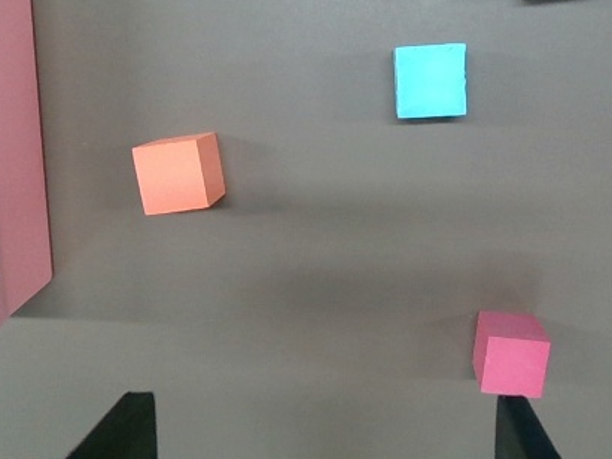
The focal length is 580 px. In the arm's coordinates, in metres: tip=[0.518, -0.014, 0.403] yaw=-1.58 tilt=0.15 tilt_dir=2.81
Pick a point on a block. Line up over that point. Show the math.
Block: pixel (179, 175)
Going straight down, the gripper lands at: (374, 156)
Error right in the picture ≈ -0.171 m
Error up in the picture ≈ -0.003 m
Picture right, in the arm's axes = (cos(yaw), sin(yaw)) = (cos(-1.58), sin(-1.58)) = (-0.009, -1.000)
Picture up, in the arm's axes = (-sin(yaw), cos(yaw)) = (1.000, -0.009)
Move = error right * picture right + error up * picture up = -0.171 * (-0.009, -1.000) + (-0.003) * (1.000, -0.009) = (-0.001, 0.171) m
Target = tip + move = (0.518, -0.014) + (-0.001, 0.171) = (0.517, 0.157) m
Length of the move = sqrt((-0.001)^2 + 0.171^2) = 0.171 m
Lined up already (within 0.02 m)? 0.171 >= 0.02, so no
